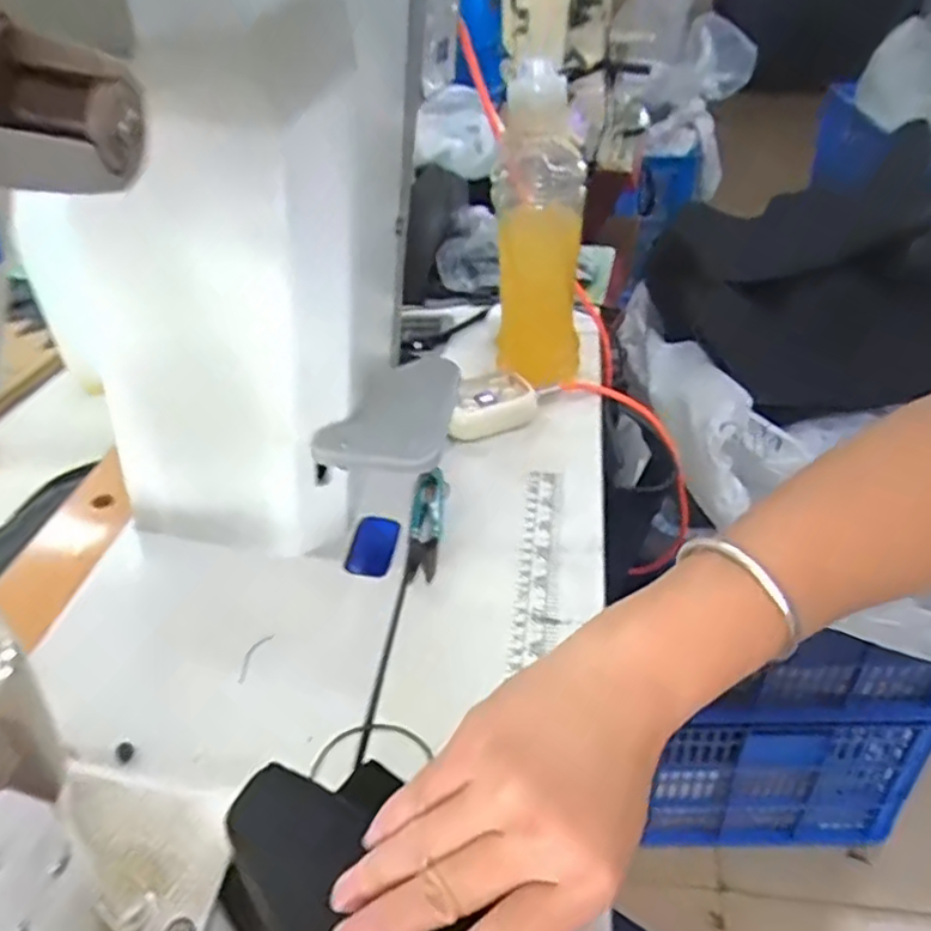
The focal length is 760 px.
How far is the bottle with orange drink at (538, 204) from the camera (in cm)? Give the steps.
Opposite edges: (538, 58), (538, 389)
True size ≈ 24.7 cm
Apparent size = 389 - 58 = 331 px
Distance = focal length × true size / apparent size = 760 × 24.7 / 331 = 56.7 cm
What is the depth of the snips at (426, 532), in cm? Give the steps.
Opposite edges: (429, 470), (412, 581)
True size ≈ 7.3 cm
Apparent size = √((429 - 412)² + (581 - 470)²) = 112 px
Distance = focal length × true size / apparent size = 760 × 7.3 / 112 = 49.5 cm
